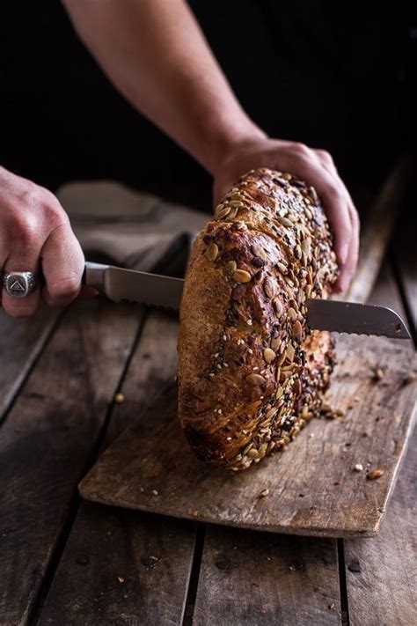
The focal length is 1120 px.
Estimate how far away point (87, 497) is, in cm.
75.1
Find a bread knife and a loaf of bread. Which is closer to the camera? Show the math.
Bread knife: at (172, 299), depth ≈ 77.9 cm
Loaf of bread: at (255, 322), depth ≈ 70.8 cm
Compare the depths: 70.8 < 77.9
Answer: loaf of bread
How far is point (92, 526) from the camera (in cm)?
74.1
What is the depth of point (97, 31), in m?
1.026
